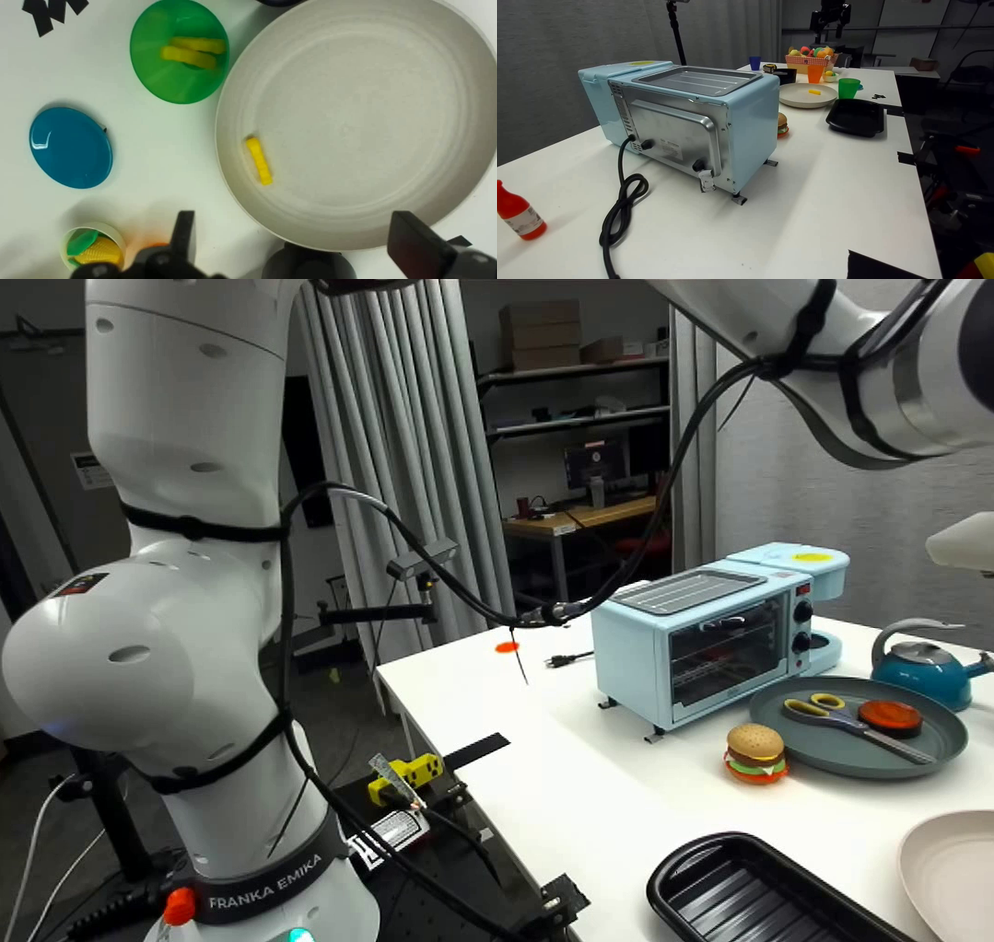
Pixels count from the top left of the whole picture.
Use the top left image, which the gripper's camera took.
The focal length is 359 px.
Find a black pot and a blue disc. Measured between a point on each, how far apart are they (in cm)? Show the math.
Black pot: pixel (307, 269), depth ≈ 37.3 cm
Blue disc: pixel (72, 148), depth ≈ 40.0 cm
Offset in the image plane ≈ 28.5 cm
Depth offset = 40.0 − 37.3 = 2.7 cm
Distance = √(offset in the image plane² + depth offset²) = √(28.5² + 2.7²) = 28.6 cm
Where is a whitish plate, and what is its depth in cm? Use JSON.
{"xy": [371, 122], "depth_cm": 34.6}
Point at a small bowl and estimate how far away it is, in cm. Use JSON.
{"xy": [111, 232], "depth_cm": 42.3}
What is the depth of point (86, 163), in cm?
40.5
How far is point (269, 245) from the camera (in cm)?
43.0
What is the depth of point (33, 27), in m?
0.36
